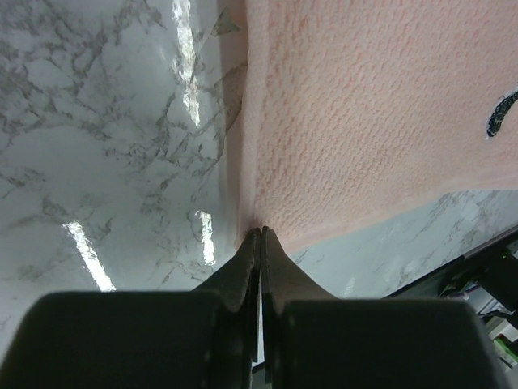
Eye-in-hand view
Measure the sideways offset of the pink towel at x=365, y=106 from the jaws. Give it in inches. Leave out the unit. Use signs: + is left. -1.8
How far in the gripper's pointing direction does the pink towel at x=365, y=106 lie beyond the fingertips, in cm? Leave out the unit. 3.8
